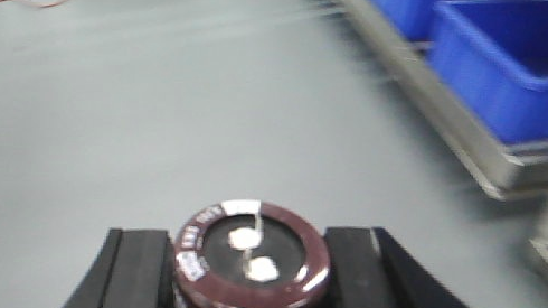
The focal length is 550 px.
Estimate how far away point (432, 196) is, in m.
1.49
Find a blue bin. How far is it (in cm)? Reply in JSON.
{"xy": [540, 81], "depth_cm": 105.1}
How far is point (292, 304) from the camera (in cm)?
11.1
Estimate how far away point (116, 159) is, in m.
1.66
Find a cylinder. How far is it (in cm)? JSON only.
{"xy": [252, 264], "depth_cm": 11.5}
